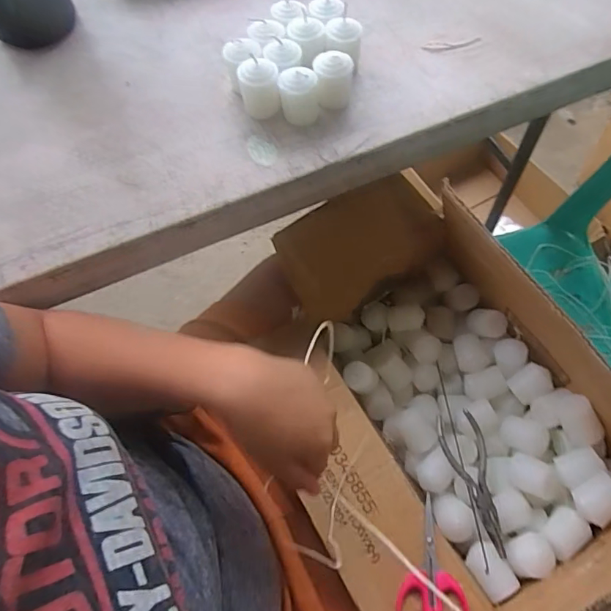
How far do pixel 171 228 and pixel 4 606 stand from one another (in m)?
0.289

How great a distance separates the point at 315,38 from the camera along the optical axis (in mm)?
455

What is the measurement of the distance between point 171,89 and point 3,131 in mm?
167

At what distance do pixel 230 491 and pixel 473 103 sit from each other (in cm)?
44.4

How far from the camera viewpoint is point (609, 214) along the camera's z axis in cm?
104.8

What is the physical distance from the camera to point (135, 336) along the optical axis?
1.229 feet

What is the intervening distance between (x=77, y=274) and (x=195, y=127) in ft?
0.591

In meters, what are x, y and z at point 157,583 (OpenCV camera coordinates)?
(-0.082, 0.155, 0.280)

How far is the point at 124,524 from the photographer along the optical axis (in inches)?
11.17

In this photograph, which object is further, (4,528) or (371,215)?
(371,215)

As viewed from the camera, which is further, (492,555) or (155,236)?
(492,555)

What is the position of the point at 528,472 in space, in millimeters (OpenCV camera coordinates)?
(241, 179, 502)

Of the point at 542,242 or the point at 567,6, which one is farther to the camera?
the point at 542,242

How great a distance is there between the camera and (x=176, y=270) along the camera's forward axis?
50.05 inches

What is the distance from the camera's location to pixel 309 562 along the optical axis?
17.22 inches

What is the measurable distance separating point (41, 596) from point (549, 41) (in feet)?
2.067

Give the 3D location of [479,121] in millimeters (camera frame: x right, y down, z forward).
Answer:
(184, -195, 474)

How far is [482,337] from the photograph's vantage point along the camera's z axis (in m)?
0.596

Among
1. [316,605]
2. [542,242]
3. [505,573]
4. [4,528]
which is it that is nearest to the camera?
[4,528]

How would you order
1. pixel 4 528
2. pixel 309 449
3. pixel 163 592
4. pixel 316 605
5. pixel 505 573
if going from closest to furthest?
pixel 4 528, pixel 163 592, pixel 309 449, pixel 316 605, pixel 505 573

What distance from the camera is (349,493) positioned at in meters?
0.466

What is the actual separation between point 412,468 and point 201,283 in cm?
86.0

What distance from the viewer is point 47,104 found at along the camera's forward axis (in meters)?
0.495
